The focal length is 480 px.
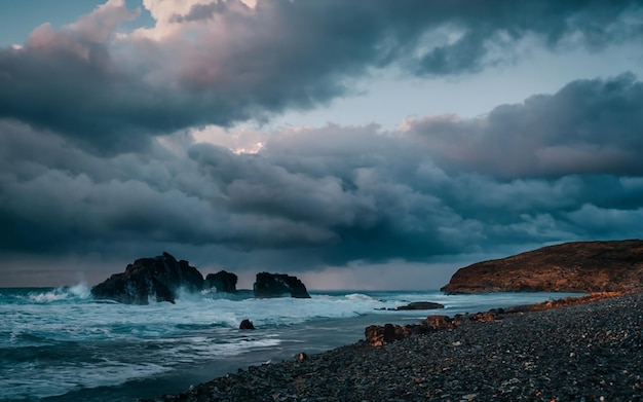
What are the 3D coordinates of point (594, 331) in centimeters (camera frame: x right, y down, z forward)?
(970, 464, 1709)

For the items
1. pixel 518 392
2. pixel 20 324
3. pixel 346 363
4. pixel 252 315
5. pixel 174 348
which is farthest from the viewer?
pixel 252 315

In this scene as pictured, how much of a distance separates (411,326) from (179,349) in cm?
1311

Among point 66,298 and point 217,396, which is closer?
point 217,396

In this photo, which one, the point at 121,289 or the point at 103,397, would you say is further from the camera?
the point at 121,289

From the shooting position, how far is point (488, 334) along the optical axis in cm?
2050

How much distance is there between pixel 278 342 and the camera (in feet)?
98.0

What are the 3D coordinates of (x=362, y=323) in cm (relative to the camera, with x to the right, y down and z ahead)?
(370, 1114, 4378)

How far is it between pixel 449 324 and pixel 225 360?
13.8 metres

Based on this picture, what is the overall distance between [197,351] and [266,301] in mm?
46194

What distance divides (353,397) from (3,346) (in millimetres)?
22854

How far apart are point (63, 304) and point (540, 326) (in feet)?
184

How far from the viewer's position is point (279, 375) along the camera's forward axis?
1611 centimetres

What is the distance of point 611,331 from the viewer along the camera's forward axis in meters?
16.4

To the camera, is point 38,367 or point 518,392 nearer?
point 518,392

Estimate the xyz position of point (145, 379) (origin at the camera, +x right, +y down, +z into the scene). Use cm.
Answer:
(-670, 680, 1828)

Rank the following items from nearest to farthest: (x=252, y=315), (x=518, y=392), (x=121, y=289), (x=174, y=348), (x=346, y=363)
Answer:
(x=518, y=392) → (x=346, y=363) → (x=174, y=348) → (x=252, y=315) → (x=121, y=289)

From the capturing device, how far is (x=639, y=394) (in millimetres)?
9016

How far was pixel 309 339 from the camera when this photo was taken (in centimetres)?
3127

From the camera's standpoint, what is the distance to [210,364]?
2183cm

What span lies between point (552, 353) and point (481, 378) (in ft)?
12.2

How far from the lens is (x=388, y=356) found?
720 inches

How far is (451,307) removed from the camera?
206 ft
